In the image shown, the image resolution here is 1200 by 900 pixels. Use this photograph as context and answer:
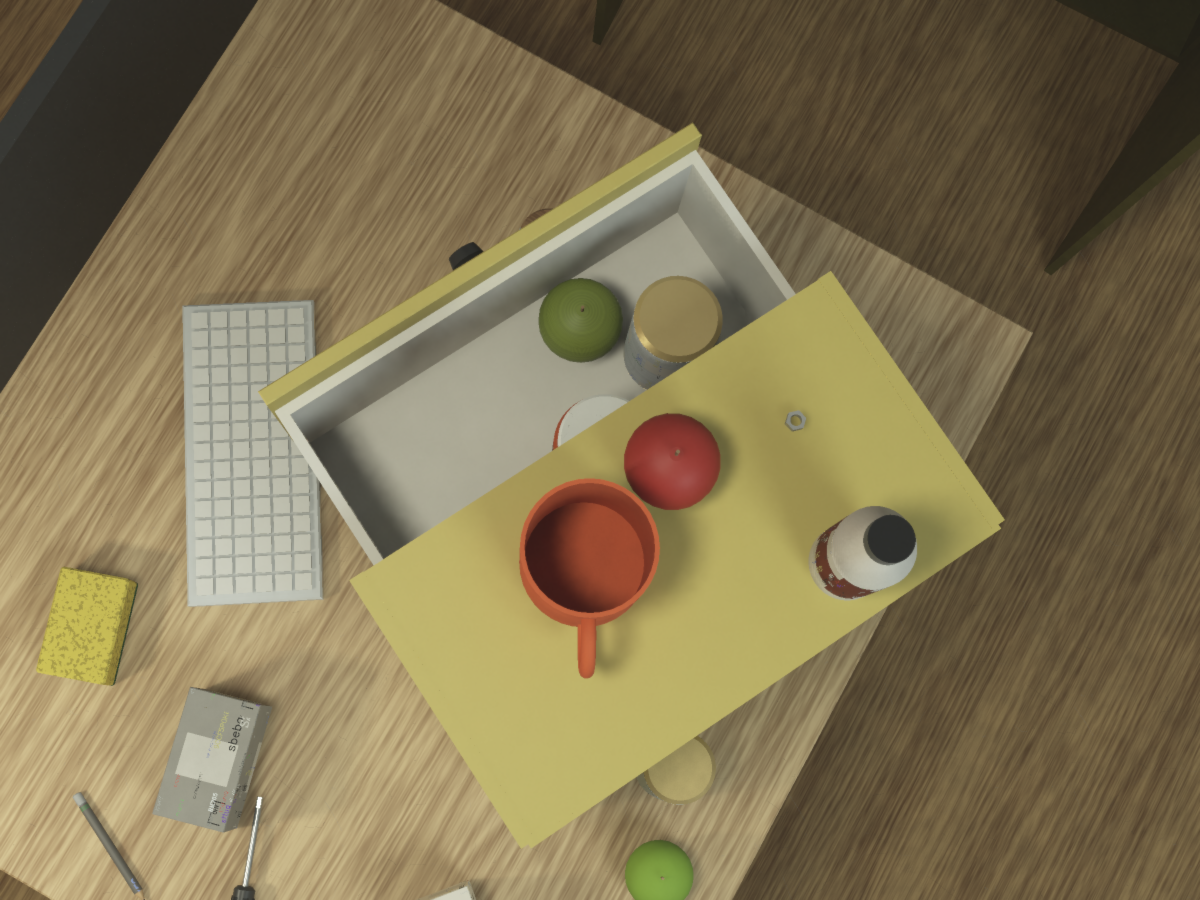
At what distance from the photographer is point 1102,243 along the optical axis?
8.605 ft

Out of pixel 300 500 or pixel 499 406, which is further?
pixel 300 500

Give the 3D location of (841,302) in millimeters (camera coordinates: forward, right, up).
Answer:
(1184, 173, 106)

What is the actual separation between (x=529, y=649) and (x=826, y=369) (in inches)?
11.39

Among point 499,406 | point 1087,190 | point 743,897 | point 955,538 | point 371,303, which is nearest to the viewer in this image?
point 955,538

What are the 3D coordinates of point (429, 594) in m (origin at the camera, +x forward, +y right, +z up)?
(1.134, -0.117, -0.099)

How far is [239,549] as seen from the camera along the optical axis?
1608 mm

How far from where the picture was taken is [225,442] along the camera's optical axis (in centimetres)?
162.8

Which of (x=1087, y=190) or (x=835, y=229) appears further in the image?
(x=1087, y=190)

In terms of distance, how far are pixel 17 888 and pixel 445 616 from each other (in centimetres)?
152.8

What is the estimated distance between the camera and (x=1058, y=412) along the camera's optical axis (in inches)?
101.24

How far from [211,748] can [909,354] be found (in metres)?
0.791

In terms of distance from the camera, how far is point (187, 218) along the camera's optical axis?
1.679m

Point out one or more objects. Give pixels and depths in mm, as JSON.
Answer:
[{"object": "nut", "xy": [799, 416], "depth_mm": 1164}, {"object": "bottle", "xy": [863, 553], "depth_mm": 1031}]

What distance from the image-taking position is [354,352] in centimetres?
117.8

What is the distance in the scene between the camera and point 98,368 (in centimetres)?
164.8

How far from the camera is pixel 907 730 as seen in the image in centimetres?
247.5

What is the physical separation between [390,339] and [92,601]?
0.540 metres
